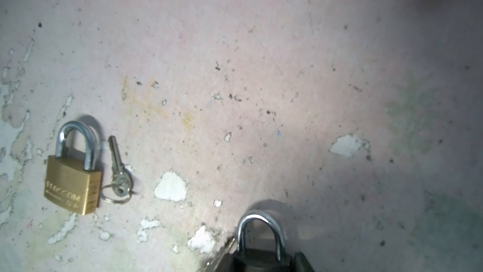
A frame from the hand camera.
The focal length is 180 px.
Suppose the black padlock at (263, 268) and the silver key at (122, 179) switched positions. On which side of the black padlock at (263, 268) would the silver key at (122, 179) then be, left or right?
right
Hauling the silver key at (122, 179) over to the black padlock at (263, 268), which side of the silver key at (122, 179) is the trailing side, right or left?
left
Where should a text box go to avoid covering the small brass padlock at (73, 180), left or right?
right
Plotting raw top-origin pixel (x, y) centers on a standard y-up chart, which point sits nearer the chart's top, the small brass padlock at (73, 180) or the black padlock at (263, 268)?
the black padlock
